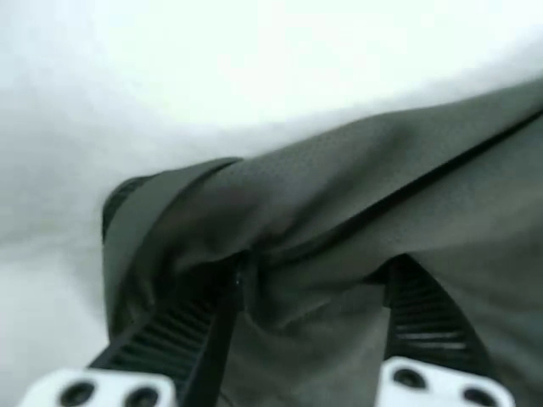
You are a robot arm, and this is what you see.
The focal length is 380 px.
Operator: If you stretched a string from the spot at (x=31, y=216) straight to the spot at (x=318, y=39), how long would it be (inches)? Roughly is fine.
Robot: 4in
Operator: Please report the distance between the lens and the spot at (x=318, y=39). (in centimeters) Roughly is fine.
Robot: 9cm
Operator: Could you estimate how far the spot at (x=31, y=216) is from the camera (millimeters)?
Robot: 110mm
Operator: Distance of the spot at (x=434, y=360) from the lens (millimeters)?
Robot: 82mm
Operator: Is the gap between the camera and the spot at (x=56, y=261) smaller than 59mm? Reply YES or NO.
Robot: NO
